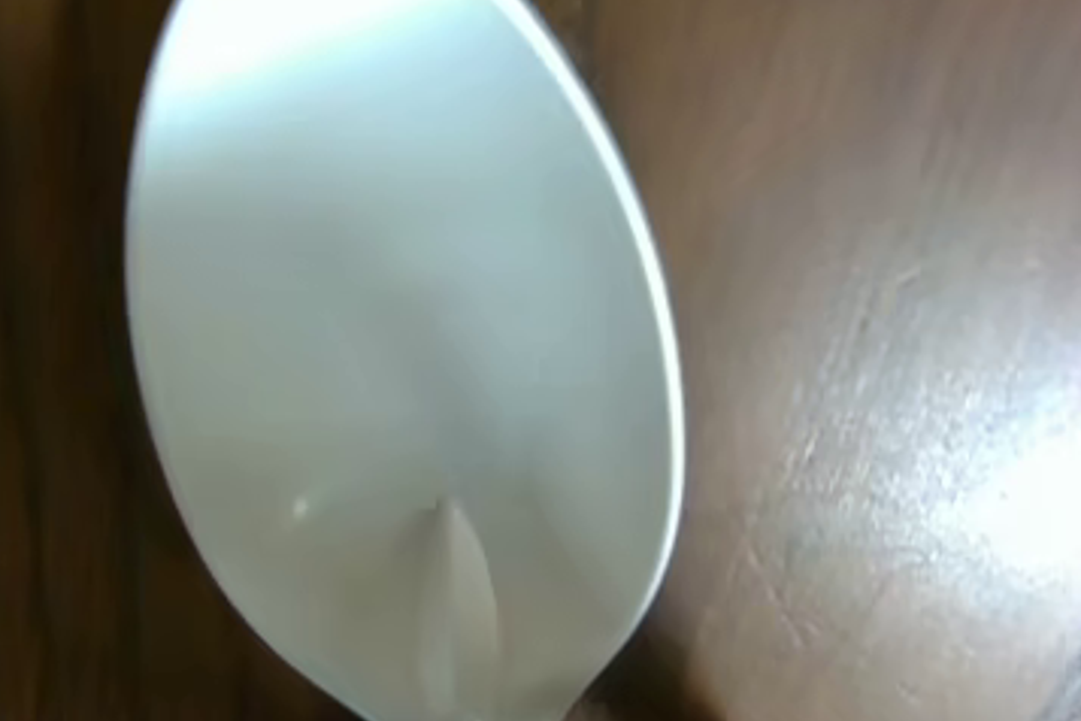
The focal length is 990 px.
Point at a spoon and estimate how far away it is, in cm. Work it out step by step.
Pixel: (407, 368)
Opposite edges: (179, 504), (679, 427)
Apparent size = √((679 - 179)² + (504 - 427)²) = 506 px
True size ≈ 3.9 cm
Distance = focal length × true size / apparent size = 990 × 3.9 / 506 = 7.6 cm
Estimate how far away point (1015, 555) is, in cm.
8.4
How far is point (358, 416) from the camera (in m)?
0.074
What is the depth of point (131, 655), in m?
0.090
